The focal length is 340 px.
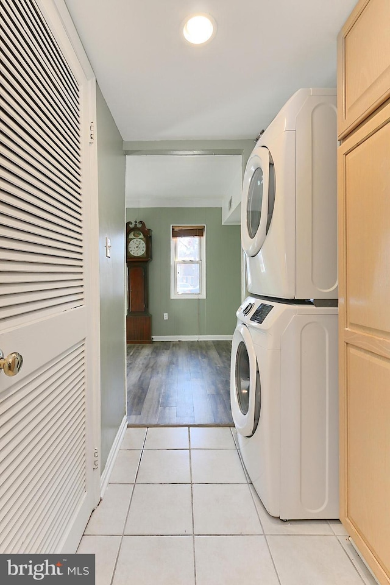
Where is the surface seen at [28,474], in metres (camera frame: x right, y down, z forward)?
(-0.46, 0.50, 0.93)

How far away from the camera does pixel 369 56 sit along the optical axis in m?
1.16

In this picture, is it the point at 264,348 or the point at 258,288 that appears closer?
the point at 264,348

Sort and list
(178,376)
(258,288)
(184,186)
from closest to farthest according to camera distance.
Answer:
(258,288)
(178,376)
(184,186)

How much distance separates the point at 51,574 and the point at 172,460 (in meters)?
1.11

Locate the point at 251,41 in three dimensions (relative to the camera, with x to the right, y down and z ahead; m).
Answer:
(0.24, -1.07, 1.45)

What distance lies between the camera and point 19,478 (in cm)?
88

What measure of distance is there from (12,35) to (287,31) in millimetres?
1089

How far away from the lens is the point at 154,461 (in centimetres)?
201

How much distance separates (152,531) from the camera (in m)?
1.45

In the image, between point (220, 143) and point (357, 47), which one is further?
point (220, 143)

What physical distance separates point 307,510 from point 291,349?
712 mm

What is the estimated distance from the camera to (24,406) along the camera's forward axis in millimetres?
916

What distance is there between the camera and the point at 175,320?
5.71 metres

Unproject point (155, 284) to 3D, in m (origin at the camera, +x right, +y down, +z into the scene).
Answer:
(-0.66, -0.13, 5.68)

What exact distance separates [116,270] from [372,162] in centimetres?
157

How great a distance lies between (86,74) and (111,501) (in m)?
2.02

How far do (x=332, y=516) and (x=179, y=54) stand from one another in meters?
2.17

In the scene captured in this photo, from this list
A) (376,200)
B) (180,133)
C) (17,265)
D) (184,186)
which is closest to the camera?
(17,265)

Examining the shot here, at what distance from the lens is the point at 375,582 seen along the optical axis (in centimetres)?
120

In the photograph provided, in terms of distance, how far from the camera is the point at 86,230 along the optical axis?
1.54 m

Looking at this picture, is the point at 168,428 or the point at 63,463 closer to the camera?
the point at 63,463

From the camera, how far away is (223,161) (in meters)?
3.60
